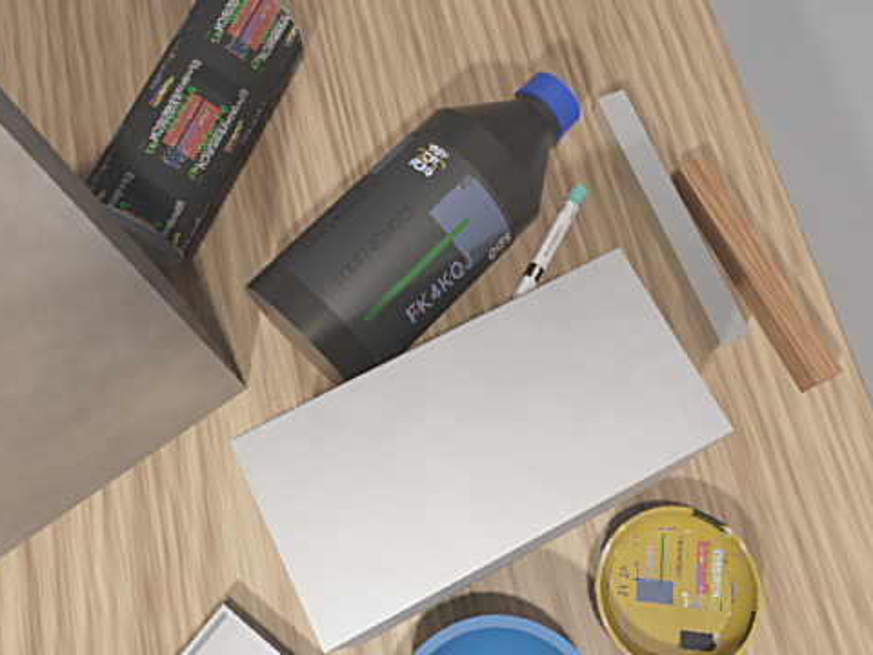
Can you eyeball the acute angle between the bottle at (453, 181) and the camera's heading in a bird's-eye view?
48°
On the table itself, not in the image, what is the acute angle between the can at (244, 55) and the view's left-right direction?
67°
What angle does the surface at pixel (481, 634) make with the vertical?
19°
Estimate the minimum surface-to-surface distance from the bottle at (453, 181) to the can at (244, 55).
4.0 centimeters
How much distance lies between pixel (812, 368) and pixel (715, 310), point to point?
4.9 centimeters
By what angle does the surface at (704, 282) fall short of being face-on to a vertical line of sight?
1°
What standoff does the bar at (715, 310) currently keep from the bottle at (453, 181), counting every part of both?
2.2 centimeters
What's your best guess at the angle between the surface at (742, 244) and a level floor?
1°
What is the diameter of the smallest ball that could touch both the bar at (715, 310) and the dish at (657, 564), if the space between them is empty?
7.7 centimeters
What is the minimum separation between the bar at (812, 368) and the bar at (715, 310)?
0.6 centimeters
